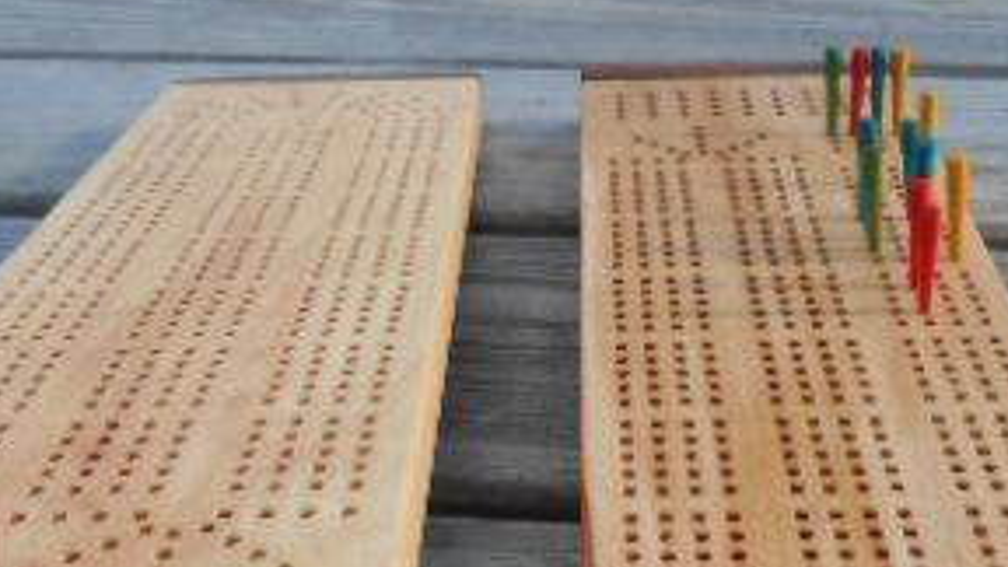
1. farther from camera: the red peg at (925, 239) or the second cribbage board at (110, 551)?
The red peg.
